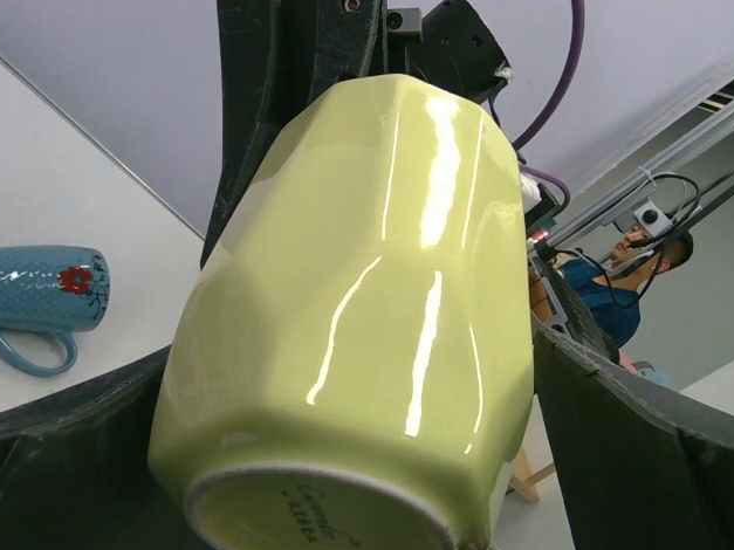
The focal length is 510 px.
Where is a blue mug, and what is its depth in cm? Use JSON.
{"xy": [18, 288], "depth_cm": 41.5}
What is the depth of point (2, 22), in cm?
70.0
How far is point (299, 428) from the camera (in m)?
0.071
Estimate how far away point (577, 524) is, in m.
0.111
